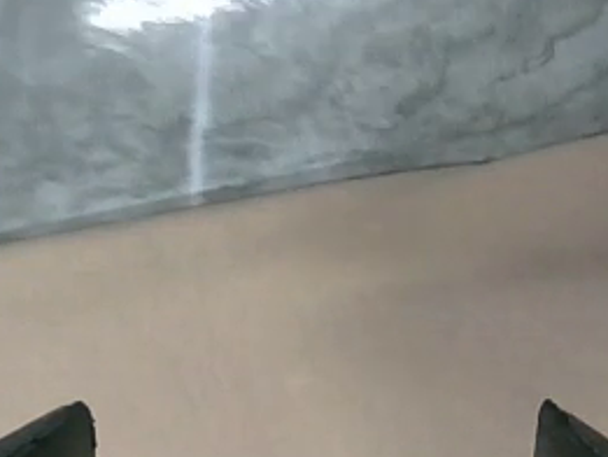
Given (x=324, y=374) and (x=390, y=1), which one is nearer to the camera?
(x=390, y=1)

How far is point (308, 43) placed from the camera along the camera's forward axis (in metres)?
0.19

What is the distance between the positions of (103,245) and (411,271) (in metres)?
0.08

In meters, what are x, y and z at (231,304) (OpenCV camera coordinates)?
(-0.017, 0.018, 0.214)

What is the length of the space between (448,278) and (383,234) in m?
0.02

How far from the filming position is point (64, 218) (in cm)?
22.7

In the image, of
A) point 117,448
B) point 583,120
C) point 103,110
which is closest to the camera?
point 583,120

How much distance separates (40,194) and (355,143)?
85mm

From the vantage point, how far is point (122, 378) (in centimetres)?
23.5

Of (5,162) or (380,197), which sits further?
(5,162)

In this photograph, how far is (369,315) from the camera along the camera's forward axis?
0.20m

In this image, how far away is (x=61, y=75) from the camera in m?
0.21

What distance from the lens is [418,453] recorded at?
0.670ft

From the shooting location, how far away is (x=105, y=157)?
21.7 centimetres

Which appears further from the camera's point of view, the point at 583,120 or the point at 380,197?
the point at 380,197

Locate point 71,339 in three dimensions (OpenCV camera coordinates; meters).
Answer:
(-0.060, 0.029, 0.238)

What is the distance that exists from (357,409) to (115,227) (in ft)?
0.24

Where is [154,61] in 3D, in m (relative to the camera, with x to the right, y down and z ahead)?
(-0.032, -0.036, 0.204)

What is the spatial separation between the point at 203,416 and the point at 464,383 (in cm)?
6.9

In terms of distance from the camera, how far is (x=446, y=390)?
0.645 ft

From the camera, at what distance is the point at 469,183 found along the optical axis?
18.2 centimetres

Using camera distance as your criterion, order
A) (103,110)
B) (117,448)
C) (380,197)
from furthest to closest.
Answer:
1. (117,448)
2. (103,110)
3. (380,197)
